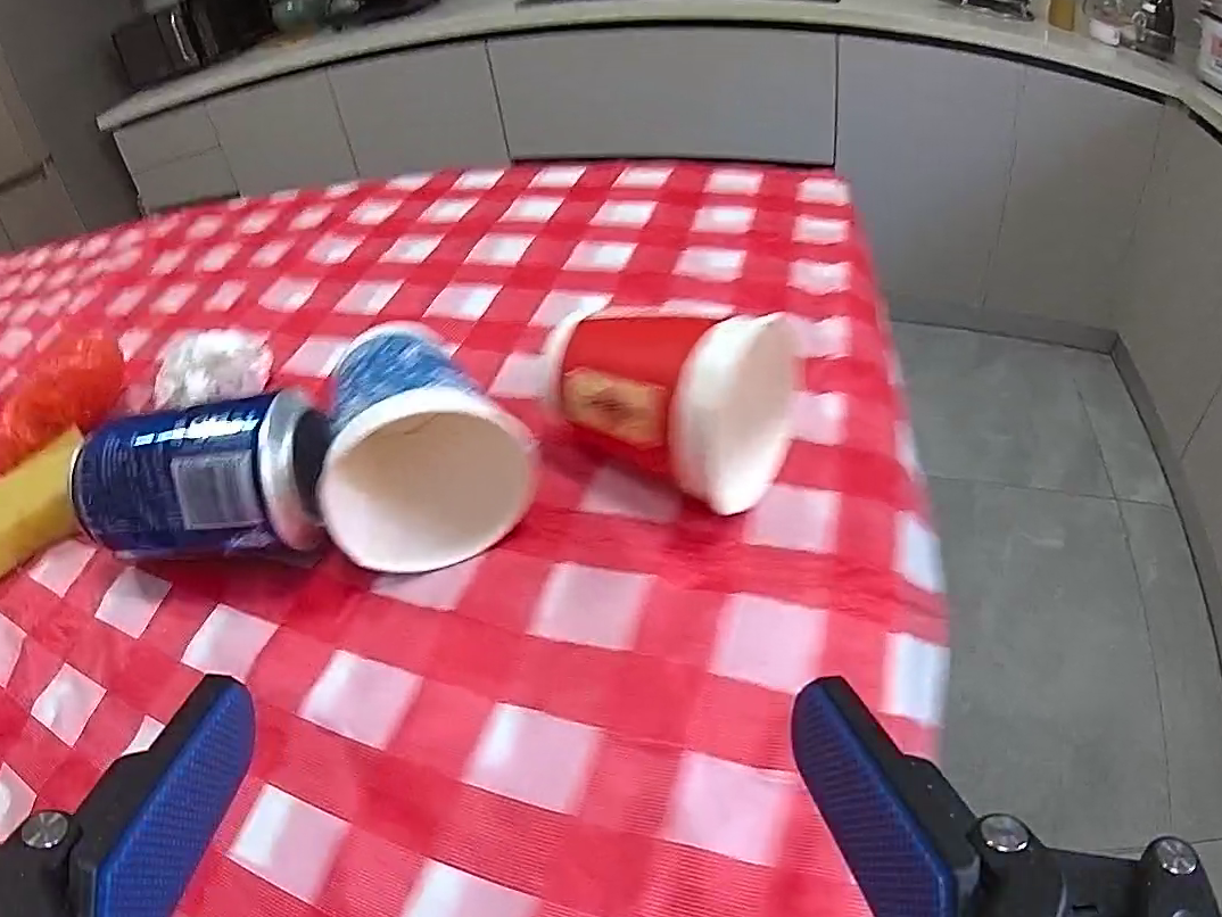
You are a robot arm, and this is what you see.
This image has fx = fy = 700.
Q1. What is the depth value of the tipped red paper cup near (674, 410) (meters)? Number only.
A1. 0.220

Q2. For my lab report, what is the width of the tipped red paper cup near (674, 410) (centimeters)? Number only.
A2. 5.9

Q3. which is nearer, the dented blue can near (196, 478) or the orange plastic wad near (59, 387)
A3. dented blue can

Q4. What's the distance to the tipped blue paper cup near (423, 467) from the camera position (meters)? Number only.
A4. 0.230

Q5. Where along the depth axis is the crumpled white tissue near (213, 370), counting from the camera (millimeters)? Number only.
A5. 312

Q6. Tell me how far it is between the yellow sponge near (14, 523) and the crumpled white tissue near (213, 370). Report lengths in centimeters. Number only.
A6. 13.7

